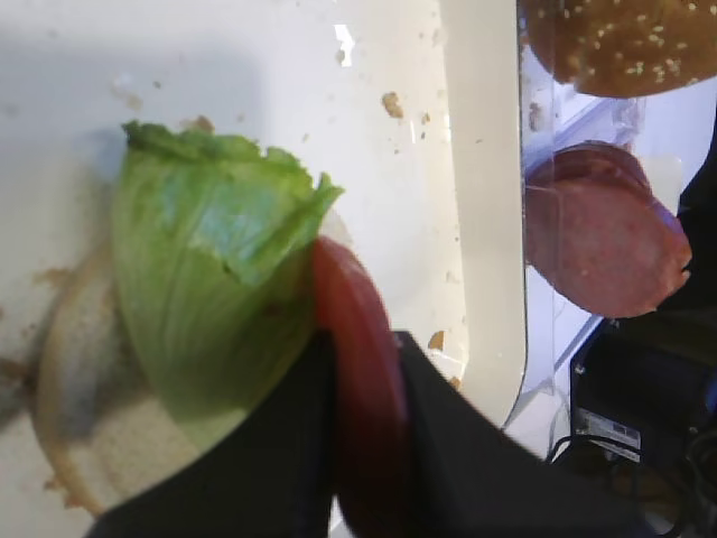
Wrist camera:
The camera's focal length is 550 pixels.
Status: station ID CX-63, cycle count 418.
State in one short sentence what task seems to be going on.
A sandwich or burger seems to be being assembled on a tray.
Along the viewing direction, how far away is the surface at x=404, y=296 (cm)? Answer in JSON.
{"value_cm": 20.9}
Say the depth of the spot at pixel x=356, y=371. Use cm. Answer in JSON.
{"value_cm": 9.5}
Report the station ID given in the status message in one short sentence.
The station ID is CX-63.
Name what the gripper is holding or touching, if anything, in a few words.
A red, rounded item, possibly a tomato slice.
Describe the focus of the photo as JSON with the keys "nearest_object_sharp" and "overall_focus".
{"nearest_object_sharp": false, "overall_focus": "soft, with the dark shapes at the bottom edge blurred"}
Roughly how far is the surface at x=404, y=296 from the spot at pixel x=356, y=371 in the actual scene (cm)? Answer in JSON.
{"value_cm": 11.6}
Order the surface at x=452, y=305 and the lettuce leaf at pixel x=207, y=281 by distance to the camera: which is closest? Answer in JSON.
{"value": "lettuce leaf at pixel x=207, y=281"}
